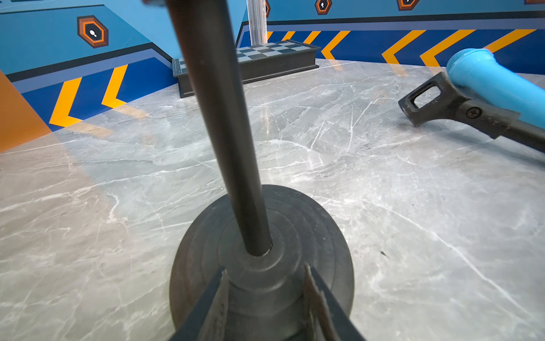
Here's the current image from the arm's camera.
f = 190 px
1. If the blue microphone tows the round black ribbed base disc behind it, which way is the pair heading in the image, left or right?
right
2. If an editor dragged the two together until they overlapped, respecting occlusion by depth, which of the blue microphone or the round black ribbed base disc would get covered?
the blue microphone
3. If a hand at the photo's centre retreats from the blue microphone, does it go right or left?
left
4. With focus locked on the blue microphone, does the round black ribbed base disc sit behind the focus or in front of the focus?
in front of the focus
